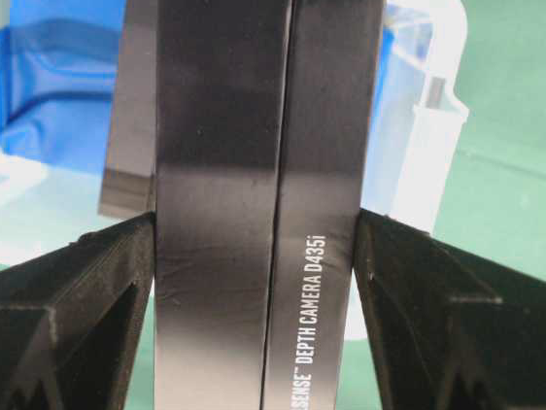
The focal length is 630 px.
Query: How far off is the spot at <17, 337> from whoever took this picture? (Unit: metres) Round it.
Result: 0.08 metres
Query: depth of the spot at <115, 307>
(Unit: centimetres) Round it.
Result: 13 centimetres
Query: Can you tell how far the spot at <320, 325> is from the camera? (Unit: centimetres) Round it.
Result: 16 centimetres
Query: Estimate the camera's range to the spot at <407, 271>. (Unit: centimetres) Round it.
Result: 11 centimetres
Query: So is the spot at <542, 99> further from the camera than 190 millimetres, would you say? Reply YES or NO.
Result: YES
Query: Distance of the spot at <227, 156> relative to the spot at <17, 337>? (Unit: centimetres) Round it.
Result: 7 centimetres
